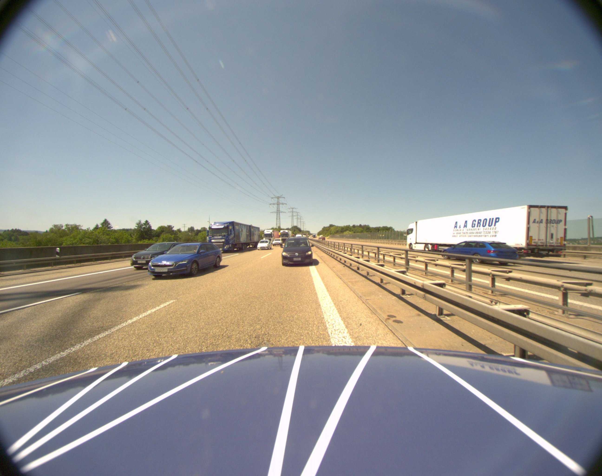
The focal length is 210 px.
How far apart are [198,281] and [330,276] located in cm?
551

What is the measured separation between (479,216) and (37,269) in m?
32.3

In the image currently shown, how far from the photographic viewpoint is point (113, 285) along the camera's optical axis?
829 centimetres

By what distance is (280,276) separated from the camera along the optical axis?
929cm

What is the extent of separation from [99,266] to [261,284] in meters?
15.6

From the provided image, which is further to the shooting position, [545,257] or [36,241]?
[36,241]

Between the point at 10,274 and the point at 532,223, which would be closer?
the point at 10,274

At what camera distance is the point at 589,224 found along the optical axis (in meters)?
12.1

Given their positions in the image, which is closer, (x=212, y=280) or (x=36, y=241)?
(x=212, y=280)

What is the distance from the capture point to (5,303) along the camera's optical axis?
6.25 metres

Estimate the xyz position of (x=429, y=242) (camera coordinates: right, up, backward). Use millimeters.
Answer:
(15079, -219, -25056)

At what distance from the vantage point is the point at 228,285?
25.4ft

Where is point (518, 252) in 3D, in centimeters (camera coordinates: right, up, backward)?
(1092, -60, -1068)

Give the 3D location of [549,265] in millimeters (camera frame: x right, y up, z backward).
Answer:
(10894, -1099, -9322)

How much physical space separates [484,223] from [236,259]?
69.4 ft

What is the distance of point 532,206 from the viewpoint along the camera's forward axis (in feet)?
46.3

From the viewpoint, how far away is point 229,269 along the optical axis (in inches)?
480

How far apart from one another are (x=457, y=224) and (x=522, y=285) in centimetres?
2001

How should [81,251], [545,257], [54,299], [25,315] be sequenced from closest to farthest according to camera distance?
[25,315], [54,299], [545,257], [81,251]

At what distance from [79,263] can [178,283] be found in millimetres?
13992

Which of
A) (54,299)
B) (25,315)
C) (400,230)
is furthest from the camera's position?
(400,230)

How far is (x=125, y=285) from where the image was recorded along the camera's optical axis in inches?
328

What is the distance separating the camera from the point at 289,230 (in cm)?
6516
